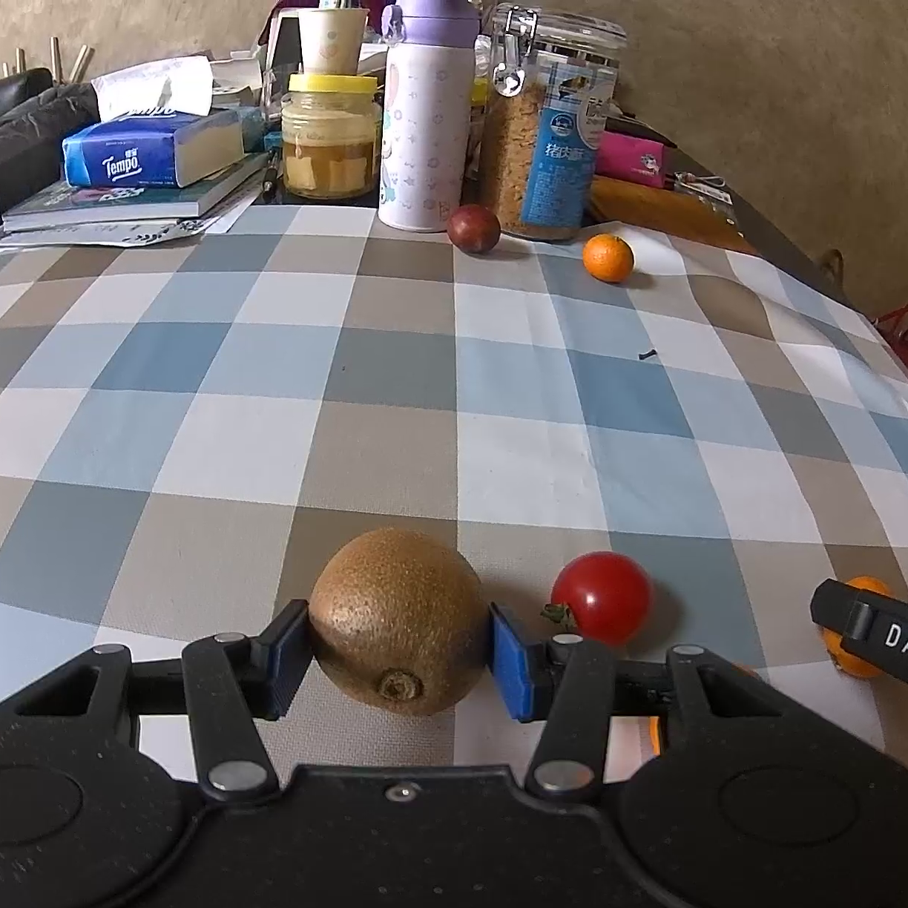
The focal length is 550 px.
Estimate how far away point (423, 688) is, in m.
0.13
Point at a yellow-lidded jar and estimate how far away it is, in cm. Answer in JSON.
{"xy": [331, 122], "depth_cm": 37.4}
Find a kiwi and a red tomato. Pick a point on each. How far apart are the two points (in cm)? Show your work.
Kiwi: at (397, 607), depth ~ 12.7 cm
Red tomato: at (603, 590), depth ~ 16.6 cm
Difference in the image plane ~ 6.5 cm
Depth difference = 16.6 - 12.7 = 3.9 cm
Distance = sqrt(difference in the image plane**2 + depth difference**2) = sqrt(6.5**2 + 3.9**2) = 7.6 cm
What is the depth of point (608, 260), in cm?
34.8
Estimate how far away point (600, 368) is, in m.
0.29
